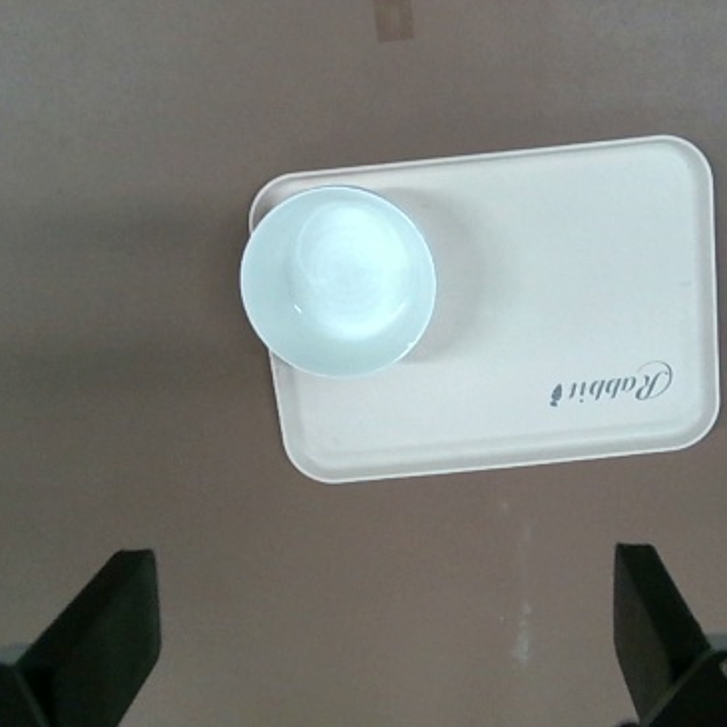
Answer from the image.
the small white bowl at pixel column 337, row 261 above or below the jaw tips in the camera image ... above
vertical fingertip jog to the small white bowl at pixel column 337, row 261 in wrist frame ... up by 37mm
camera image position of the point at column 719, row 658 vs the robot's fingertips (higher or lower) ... lower
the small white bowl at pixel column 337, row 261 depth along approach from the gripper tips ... 350mm
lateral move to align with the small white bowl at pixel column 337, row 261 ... left by 57mm
